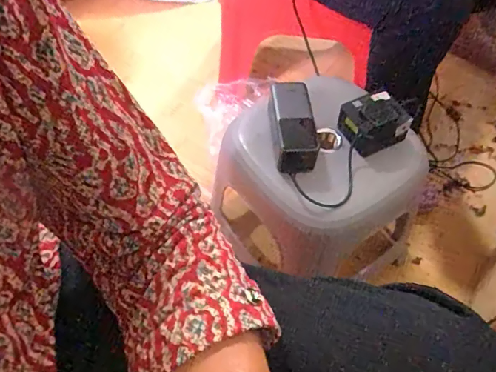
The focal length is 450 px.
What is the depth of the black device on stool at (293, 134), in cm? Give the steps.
Edge pixels: (287, 82), (300, 172)
Actual size across the line of sight ≈ 12.8 cm
Apparent size = √((300 − 287)² + (172 − 82)²) = 91 px
Depth = focal length × actual size ÷ apparent size = 450 × 12.8 ÷ 91 = 63.3 cm
